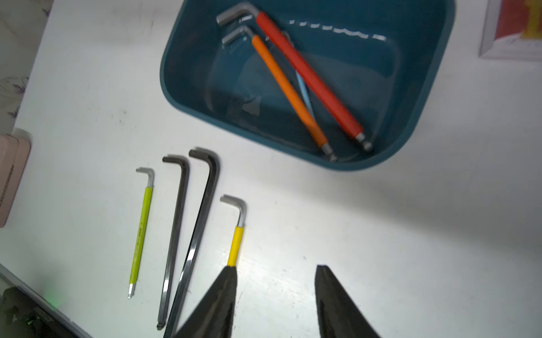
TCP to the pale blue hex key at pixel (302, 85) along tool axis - 7.0 in.
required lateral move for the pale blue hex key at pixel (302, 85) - Right.
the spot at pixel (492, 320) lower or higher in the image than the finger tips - Lower.
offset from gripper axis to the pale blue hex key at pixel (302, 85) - Right: 1.4 in, then up: 2.8 in.
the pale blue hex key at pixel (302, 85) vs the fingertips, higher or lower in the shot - Higher.
